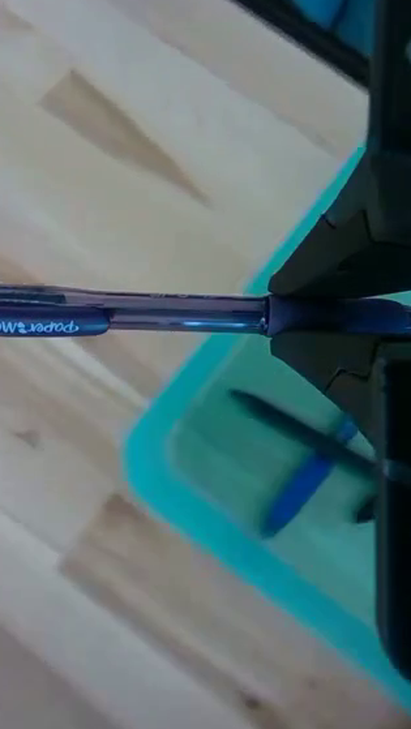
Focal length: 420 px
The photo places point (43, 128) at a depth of 240 mm.
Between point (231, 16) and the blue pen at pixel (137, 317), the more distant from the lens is point (231, 16).
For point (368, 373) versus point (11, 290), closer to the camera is point (368, 373).
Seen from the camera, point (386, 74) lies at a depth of 34 mm.
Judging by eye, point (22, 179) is 234 mm from the camera.
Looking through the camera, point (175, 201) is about 235 mm away.
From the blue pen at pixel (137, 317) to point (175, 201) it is 161 mm.
